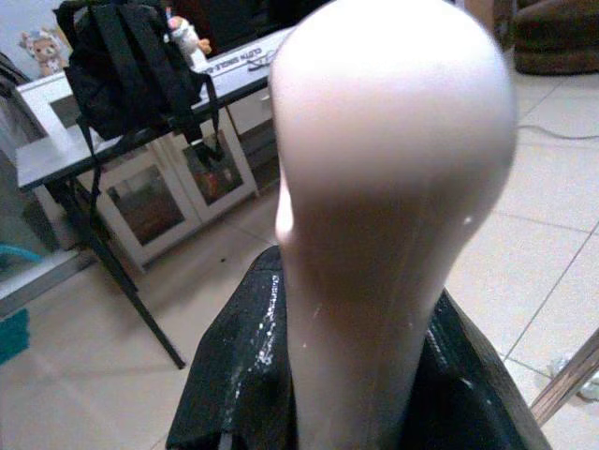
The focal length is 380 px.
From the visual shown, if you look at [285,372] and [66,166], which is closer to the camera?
[285,372]

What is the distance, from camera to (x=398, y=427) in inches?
2.37

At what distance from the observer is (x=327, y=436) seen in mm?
60

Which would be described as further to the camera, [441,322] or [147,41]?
[147,41]

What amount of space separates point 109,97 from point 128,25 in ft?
0.530

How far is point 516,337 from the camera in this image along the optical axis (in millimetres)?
847

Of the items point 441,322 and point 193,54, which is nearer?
point 441,322

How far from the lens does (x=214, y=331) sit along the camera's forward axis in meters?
0.063

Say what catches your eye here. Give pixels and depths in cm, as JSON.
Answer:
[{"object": "black backpack", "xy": [131, 66], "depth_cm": 73.8}]

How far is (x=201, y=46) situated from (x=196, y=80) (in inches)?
3.62

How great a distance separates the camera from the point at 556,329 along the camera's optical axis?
2.727 ft

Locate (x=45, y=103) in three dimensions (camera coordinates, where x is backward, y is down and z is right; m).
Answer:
(-1.246, -0.402, -0.851)

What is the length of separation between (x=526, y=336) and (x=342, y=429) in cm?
95.1

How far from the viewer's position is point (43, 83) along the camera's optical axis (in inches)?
48.51

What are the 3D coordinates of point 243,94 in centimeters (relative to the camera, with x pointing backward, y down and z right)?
(-94.8, -32.7, -14.7)

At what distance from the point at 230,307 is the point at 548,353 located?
3.082 ft

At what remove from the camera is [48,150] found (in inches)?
40.36

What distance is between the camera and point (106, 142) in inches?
33.89
